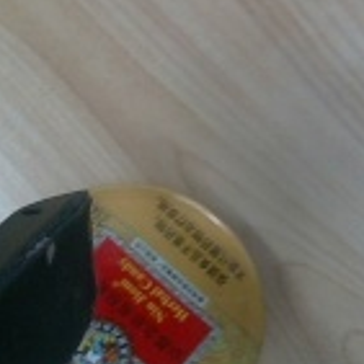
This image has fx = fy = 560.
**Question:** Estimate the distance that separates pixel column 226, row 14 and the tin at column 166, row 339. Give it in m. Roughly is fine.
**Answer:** 0.10 meters

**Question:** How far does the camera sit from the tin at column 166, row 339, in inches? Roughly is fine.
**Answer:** The tin at column 166, row 339 sits about 6 inches away.

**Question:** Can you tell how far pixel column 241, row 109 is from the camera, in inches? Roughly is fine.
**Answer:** About 7 inches.

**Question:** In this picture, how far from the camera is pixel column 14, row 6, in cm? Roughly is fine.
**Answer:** Estimated at 18 centimeters.

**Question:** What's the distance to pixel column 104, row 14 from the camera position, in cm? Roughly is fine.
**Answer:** Its depth is about 18 centimeters.

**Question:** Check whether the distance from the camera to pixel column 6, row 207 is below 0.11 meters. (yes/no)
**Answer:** no

